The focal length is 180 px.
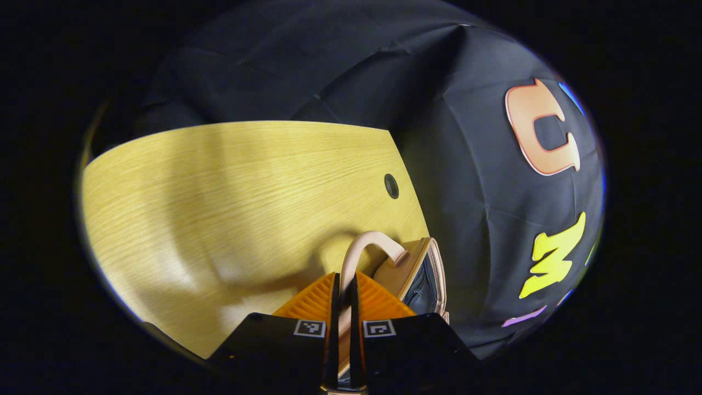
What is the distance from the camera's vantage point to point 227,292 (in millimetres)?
82

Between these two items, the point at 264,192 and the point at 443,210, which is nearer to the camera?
the point at 264,192

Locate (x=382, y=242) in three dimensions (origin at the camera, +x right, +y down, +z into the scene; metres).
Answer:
(0.033, 0.049, 0.170)

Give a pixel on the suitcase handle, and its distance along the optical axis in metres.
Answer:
(352, 258), 0.138 metres

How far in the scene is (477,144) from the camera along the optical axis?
12.11 inches

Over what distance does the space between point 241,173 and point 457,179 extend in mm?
427

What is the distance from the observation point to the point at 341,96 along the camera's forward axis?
0.427 metres

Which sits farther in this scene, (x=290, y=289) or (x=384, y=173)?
(x=384, y=173)

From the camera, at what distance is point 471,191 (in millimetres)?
350

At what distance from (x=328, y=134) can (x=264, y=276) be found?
0.657ft

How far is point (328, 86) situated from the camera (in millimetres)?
413

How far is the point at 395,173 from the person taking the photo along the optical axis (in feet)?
1.154

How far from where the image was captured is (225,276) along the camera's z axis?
0.283 ft

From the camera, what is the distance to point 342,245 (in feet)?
0.600

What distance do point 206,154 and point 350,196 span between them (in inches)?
6.63

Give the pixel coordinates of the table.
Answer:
(219, 208)

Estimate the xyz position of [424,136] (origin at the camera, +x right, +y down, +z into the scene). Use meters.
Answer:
(0.182, -0.175, 0.375)

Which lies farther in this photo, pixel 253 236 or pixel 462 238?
pixel 462 238

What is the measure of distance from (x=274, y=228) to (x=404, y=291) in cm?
13.7
